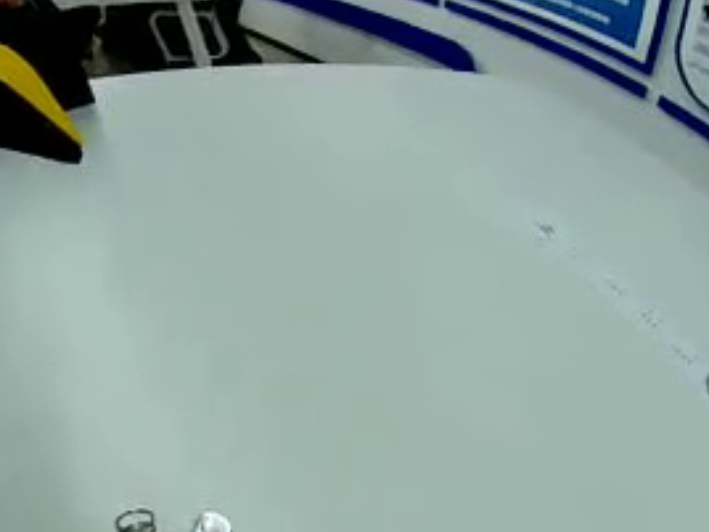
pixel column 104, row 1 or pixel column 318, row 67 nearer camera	pixel column 318, row 67
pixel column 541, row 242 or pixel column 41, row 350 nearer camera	pixel column 41, row 350
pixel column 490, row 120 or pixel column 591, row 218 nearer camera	pixel column 591, row 218
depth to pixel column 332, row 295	34.0 cm
